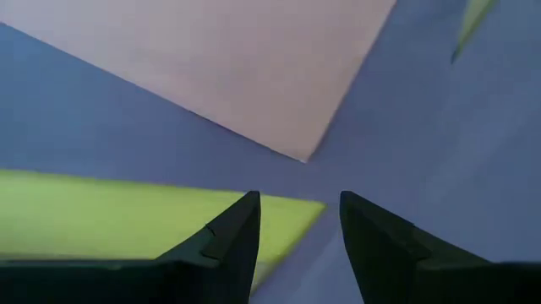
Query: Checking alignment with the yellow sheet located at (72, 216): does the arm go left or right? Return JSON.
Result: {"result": "left"}
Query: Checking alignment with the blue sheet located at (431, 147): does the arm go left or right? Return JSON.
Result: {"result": "right"}
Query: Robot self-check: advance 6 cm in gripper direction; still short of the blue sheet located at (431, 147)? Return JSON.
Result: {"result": true}
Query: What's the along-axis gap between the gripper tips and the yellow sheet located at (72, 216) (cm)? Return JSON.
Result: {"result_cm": 5.5}
